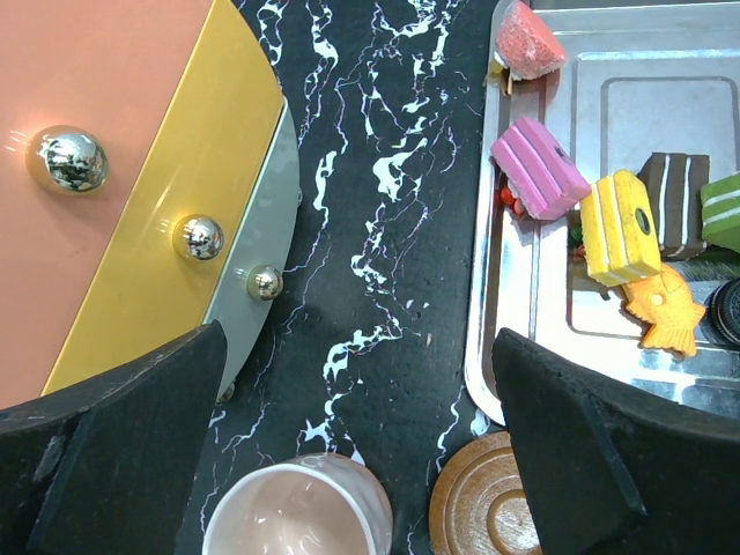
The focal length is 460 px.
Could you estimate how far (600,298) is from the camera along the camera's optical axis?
0.982 feet

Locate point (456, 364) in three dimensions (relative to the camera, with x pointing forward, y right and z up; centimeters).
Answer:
(30.8, 6.4, -5.7)

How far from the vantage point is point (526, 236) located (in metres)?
0.320

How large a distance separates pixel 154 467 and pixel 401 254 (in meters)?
0.254

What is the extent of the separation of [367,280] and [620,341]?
0.571 ft

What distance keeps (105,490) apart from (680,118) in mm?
396

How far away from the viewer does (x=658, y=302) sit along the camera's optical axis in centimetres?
27.8

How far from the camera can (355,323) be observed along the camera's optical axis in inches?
12.97

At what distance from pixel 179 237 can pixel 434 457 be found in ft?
0.681

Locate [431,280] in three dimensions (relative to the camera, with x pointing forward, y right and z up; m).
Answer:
(0.327, 0.050, 0.000)

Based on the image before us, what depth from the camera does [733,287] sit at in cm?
27.4

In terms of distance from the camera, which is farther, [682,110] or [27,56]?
[682,110]

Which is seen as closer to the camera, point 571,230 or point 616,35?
point 571,230

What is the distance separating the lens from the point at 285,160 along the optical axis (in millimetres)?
286

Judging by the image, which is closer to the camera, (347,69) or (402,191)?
(402,191)

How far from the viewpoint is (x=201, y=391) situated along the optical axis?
0.429 feet

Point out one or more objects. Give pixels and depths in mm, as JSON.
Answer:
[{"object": "pink cup", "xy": [298, 509], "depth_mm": 294}]

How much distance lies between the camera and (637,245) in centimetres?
26.1
